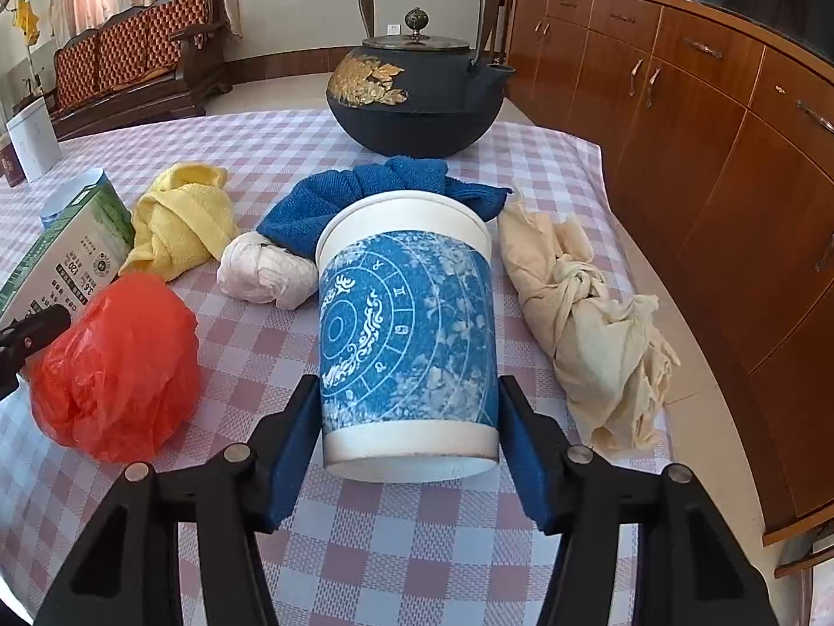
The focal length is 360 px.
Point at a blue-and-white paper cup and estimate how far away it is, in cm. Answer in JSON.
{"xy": [403, 261], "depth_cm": 10.9}
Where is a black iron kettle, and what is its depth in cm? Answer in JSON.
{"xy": [417, 94], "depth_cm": 22.1}
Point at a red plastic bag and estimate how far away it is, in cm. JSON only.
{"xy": [116, 383], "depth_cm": 9.0}
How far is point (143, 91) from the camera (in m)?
1.364
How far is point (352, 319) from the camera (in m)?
0.104
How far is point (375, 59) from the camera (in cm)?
22.4
